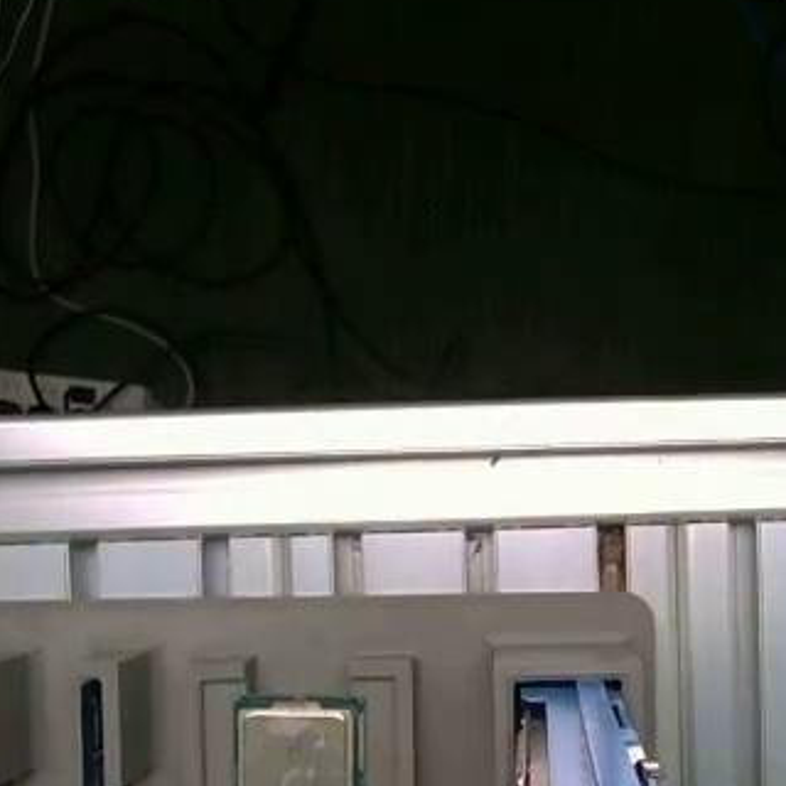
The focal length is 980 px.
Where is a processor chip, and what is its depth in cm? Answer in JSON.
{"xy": [295, 760], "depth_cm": 27.4}
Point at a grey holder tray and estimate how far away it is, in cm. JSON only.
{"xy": [440, 634], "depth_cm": 28.6}
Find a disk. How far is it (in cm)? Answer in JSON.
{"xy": [575, 745], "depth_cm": 19.8}
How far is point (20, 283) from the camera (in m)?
1.125
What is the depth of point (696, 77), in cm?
113.4
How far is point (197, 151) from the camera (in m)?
1.123
